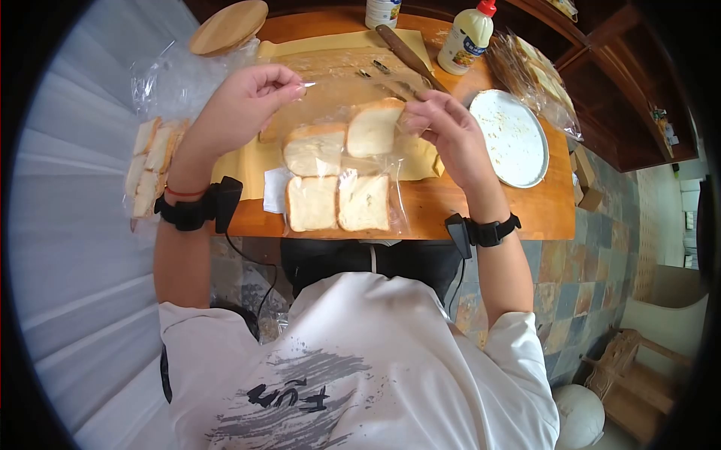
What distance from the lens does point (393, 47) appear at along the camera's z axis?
0.370m

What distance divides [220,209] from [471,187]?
1.064ft

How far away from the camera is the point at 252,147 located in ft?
1.255

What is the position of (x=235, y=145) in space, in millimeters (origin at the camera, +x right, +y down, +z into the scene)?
(-120, -84, 184)

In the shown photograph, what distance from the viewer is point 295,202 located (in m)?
0.373

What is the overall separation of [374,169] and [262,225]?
0.739ft

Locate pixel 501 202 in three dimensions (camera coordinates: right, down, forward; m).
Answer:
(0.194, -0.043, 0.279)

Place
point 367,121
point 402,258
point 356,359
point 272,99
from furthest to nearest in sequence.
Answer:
point 402,258
point 367,121
point 356,359
point 272,99

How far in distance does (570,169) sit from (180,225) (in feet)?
2.717

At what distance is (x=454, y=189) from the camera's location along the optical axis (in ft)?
1.343

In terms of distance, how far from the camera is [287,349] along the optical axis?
0.854ft

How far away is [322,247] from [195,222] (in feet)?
1.208

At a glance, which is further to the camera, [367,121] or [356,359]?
[367,121]

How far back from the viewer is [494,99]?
0.395 meters

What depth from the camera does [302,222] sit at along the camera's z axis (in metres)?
0.383

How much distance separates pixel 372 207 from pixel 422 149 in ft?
0.492

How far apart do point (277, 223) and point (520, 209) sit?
0.502m

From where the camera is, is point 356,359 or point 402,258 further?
point 402,258

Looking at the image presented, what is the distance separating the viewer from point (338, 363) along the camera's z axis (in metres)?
0.257

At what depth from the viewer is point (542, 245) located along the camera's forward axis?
1.200 metres

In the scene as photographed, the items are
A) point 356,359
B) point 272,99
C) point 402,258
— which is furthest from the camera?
point 402,258

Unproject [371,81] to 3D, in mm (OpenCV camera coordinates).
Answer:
(17, -298, 381)
